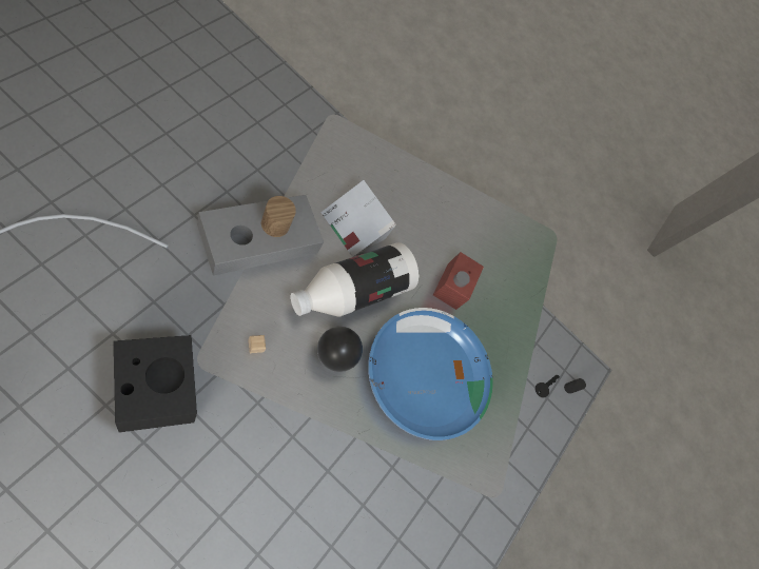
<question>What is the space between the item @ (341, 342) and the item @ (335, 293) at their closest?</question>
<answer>Roughly 1.5 centimeters</answer>
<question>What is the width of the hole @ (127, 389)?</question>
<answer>Roughly 1.3 centimeters</answer>
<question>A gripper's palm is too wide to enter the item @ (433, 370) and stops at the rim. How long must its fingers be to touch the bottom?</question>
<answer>Roughly 1.8 centimeters</answer>
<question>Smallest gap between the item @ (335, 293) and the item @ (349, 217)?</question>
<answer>Roughly 1.9 centimeters</answer>
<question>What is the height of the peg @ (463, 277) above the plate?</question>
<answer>Roughly 1.0 centimeters</answer>
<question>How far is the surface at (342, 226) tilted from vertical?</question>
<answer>Roughly 54°</answer>
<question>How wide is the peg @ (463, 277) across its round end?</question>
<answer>Roughly 2.0 centimeters</answer>
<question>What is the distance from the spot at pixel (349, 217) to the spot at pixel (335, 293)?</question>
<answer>Roughly 14.7 centimeters</answer>
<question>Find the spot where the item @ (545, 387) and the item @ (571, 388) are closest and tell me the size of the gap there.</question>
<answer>Roughly 1.3 centimeters</answer>
